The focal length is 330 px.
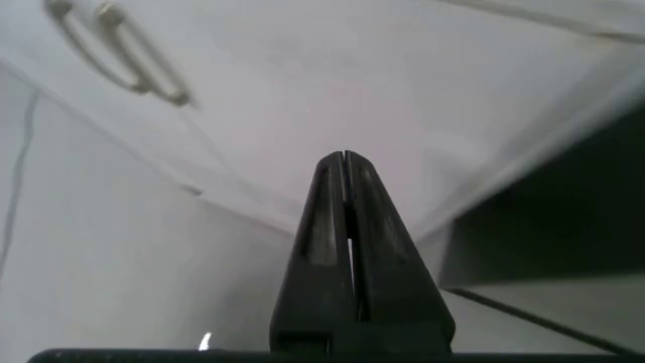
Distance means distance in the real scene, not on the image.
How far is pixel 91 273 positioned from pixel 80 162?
0.377 m

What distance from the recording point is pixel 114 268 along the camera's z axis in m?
0.982

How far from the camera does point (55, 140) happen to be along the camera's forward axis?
3.733ft

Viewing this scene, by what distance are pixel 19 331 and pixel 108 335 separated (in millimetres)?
284

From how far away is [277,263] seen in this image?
0.933m

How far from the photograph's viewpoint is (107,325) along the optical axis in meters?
0.950

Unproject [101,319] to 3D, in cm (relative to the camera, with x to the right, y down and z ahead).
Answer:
(-64.1, 40.8, 95.7)

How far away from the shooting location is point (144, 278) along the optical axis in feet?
3.169

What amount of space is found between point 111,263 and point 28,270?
0.281 meters

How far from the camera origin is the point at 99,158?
109.4cm

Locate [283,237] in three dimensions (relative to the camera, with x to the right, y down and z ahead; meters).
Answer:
(-0.105, 0.165, 0.950)

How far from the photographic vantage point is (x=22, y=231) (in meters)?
1.048

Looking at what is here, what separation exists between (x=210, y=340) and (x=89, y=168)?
2.270 ft

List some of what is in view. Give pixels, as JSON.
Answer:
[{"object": "handles", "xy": [122, 50]}, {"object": "white door", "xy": [352, 70]}]

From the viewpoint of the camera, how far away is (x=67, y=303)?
38.58 inches
